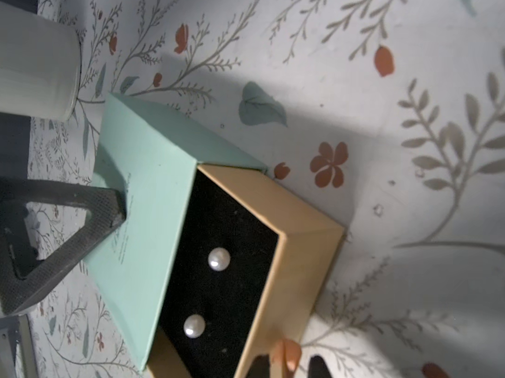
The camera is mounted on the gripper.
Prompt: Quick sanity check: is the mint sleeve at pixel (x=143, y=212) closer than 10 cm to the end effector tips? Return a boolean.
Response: true

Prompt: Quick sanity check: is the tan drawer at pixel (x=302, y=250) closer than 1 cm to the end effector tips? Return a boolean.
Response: false

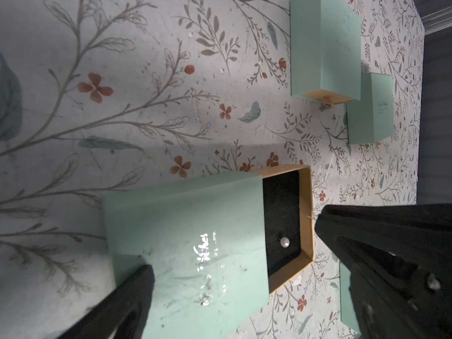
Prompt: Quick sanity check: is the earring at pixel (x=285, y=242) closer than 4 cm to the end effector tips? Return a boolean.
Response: false

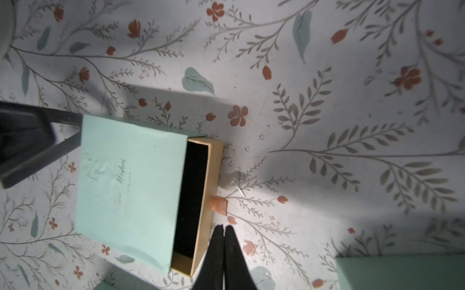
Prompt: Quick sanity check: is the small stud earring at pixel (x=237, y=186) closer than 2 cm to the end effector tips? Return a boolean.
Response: false

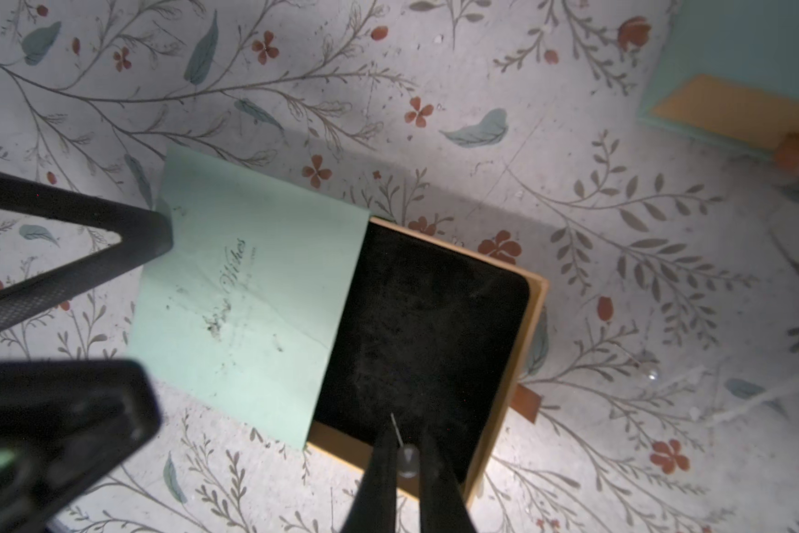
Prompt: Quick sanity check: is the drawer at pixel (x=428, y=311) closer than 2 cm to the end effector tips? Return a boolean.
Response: false

